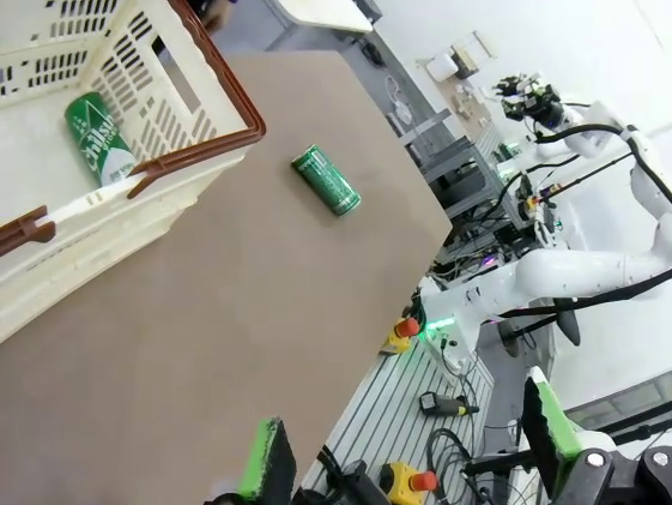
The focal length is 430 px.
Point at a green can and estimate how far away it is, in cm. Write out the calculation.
Location: (325, 178)
Endpoints: (303, 154), (351, 209)
Span in pixels = sqrt((351 - 303)^2 + (209 - 154)^2) = 73 px
Actual span: about 13.0 cm
Distance from the camera = focal length * actual span / span in pixels = 430 * 13.0 / 73 = 76.6 cm
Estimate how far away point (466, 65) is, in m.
2.607
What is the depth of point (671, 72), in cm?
296.8
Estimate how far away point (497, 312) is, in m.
1.057
